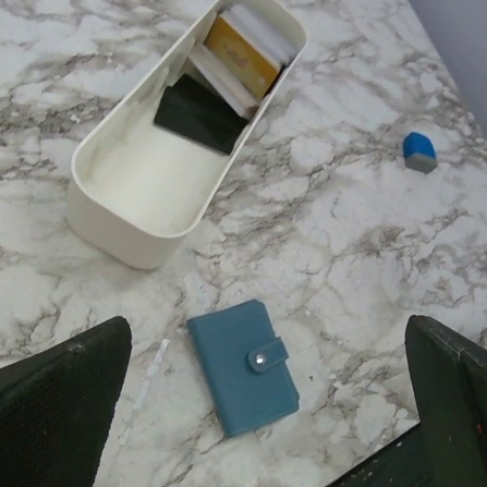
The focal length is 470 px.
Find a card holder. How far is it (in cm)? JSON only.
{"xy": [240, 348], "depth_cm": 41.3}
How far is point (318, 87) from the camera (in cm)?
62.9
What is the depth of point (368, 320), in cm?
51.9
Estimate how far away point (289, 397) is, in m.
0.418
